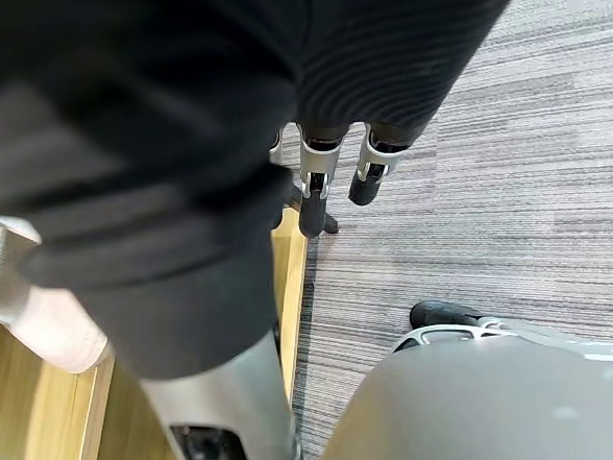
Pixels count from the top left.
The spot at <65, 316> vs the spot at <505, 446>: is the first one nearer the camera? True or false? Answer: False
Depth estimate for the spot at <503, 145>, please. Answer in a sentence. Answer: The depth is 53.4 cm.
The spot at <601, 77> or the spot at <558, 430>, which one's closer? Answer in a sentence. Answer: The spot at <558, 430> is in front.
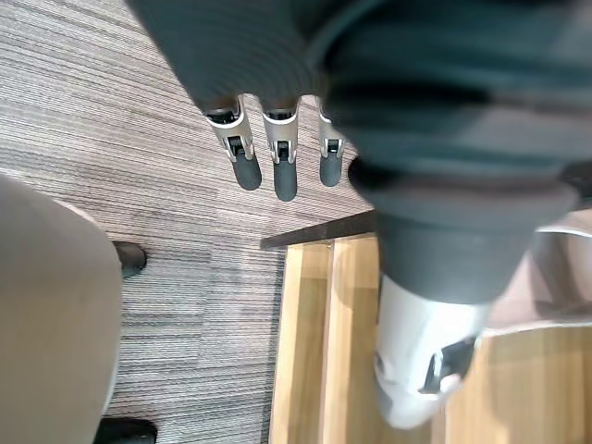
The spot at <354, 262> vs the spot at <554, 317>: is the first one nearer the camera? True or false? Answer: False
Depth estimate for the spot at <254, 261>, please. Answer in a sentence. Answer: The depth is 56.5 cm.
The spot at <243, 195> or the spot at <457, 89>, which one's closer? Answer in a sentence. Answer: The spot at <457, 89> is in front.
